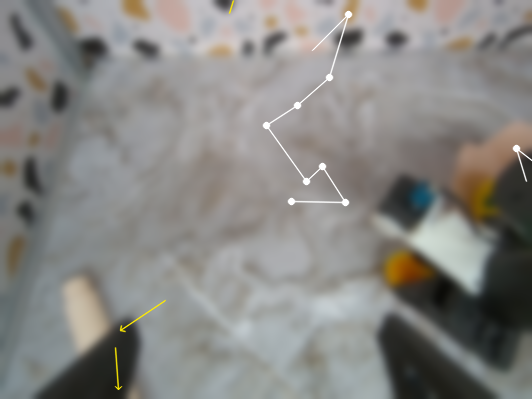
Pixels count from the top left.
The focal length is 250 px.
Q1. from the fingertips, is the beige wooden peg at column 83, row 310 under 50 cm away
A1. yes

